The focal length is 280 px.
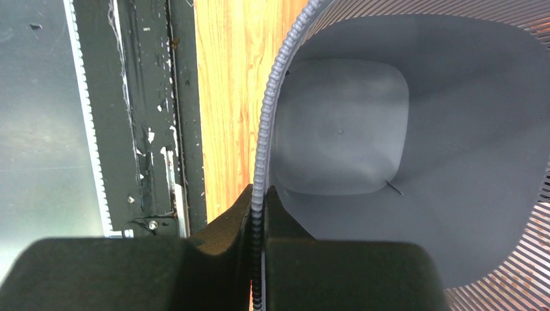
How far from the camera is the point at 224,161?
419 millimetres

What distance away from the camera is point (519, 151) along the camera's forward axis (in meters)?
0.219

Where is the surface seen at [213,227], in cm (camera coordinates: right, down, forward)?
(-1.9, 2.3, 8.8)

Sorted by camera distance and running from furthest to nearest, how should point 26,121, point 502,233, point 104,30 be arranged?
point 26,121 > point 104,30 > point 502,233

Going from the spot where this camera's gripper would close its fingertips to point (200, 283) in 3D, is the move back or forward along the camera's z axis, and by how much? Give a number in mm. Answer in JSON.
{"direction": "back", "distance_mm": 105}

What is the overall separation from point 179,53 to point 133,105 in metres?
0.099

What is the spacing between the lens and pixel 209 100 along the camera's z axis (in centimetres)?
39.5

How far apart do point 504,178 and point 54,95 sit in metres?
0.528

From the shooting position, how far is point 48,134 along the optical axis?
398mm

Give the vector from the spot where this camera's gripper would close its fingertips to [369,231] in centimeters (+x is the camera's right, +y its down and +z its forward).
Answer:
(9.9, 5.5, 11.7)

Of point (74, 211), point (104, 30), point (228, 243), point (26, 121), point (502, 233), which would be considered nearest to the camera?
point (228, 243)

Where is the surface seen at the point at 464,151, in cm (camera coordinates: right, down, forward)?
(17.5, -0.2, 25.2)

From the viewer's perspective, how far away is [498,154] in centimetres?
23.1

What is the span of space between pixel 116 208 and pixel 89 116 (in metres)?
0.143

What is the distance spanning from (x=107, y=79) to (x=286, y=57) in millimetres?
364

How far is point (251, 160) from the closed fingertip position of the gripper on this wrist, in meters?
0.272

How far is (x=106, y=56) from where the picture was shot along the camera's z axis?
0.372 metres

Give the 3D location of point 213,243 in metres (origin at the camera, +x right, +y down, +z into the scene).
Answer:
(-0.016, 0.024, 0.073)

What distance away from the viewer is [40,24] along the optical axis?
0.360 meters

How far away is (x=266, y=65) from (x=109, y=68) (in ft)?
0.698

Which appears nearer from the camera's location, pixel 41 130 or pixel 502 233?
pixel 502 233

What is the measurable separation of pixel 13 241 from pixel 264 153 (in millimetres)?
545

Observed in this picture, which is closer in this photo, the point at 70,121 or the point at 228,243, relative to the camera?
the point at 228,243

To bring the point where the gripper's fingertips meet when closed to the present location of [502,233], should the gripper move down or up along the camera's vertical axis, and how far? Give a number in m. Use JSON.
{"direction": "down", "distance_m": 0.045}

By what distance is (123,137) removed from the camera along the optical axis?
1.318 ft

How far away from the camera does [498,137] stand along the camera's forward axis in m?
0.230
